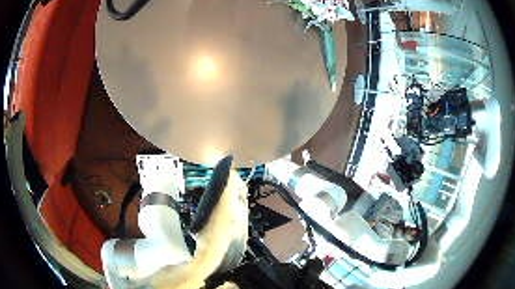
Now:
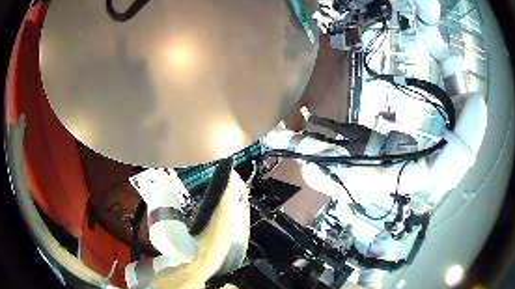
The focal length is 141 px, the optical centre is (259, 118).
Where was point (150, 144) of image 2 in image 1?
[176, 131]
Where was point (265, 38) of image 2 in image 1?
[298, 78]
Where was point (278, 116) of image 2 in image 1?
[289, 147]
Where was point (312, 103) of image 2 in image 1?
[314, 149]
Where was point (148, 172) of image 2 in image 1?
[157, 157]
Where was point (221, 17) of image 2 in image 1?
[271, 50]
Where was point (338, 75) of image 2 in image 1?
[345, 128]
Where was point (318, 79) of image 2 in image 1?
[325, 127]
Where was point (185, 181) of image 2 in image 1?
[186, 179]
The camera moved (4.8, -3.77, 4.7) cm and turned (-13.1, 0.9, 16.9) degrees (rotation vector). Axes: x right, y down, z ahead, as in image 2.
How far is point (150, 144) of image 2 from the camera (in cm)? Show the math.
Match in image 1: (176, 131)
Lens distortion: too large to triangulate
Depth by eye ≈ 25.7 cm
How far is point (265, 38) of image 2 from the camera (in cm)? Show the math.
Match in image 1: (298, 78)
Lens distortion: too large to triangulate
Depth by eye ≈ 36.8 cm
